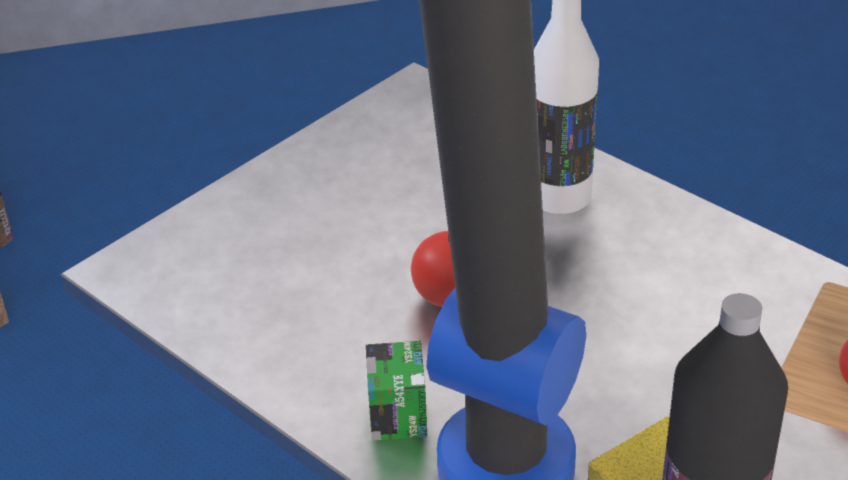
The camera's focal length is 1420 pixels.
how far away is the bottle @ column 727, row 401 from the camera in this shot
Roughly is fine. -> 107 centimetres
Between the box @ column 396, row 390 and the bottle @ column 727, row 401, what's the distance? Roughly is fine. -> 37 centimetres
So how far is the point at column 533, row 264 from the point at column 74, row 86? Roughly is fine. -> 265 centimetres
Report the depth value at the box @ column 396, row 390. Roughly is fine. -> 135 centimetres
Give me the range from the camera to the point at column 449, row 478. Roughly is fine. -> 131 centimetres
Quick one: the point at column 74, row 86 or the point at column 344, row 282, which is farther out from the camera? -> The point at column 74, row 86
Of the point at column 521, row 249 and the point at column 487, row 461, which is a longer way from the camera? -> The point at column 487, row 461
